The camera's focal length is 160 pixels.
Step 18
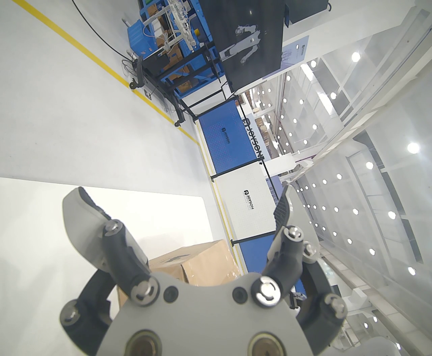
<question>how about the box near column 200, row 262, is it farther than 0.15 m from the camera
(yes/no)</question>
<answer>Yes</answer>
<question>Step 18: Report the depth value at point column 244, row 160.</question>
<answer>3.11 m</answer>
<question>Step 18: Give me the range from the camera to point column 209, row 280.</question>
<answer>0.35 m</answer>
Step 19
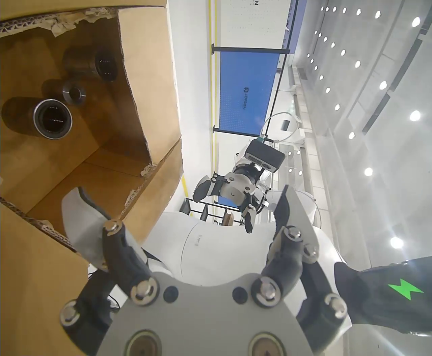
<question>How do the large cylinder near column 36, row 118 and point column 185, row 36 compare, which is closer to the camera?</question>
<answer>The large cylinder near column 36, row 118</answer>
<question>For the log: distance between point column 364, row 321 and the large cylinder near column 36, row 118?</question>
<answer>0.74 m</answer>
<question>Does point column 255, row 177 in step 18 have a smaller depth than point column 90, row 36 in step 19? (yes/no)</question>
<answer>No</answer>
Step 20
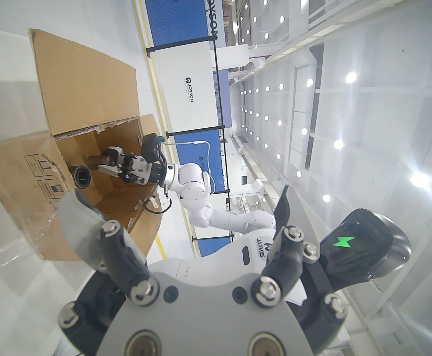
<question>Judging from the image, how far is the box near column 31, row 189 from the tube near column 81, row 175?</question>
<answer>0.12 m</answer>
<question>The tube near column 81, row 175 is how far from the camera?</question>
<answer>0.34 m</answer>
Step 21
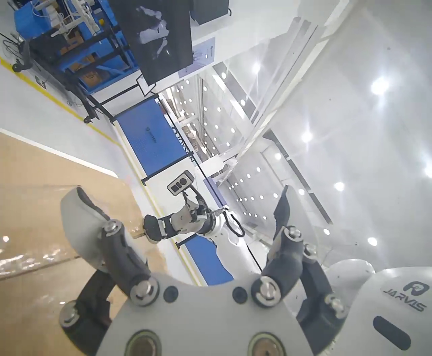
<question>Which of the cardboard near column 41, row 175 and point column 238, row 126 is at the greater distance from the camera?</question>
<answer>Point column 238, row 126</answer>
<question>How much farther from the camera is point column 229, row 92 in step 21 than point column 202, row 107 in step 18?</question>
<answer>2.04 m</answer>
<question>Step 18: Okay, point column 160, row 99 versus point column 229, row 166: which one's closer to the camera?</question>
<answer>Point column 160, row 99</answer>
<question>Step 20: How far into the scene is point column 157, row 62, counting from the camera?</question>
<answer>2.49 m</answer>
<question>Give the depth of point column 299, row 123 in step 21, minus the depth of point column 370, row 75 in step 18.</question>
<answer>1.53 m</answer>
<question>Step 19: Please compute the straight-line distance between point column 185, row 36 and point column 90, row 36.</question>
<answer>1.97 m</answer>
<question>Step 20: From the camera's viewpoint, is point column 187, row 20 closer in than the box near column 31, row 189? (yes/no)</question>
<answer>No</answer>
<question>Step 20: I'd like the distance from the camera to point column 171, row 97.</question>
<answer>2.72 m</answer>
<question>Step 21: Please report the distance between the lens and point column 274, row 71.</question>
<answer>4.13 m</answer>
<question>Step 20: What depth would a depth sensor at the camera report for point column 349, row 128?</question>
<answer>4.54 m</answer>
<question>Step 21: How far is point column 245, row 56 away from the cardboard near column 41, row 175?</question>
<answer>5.63 m</answer>
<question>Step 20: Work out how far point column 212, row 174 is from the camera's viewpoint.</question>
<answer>3.50 m</answer>
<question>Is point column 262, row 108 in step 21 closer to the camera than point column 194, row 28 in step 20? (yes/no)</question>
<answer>No</answer>
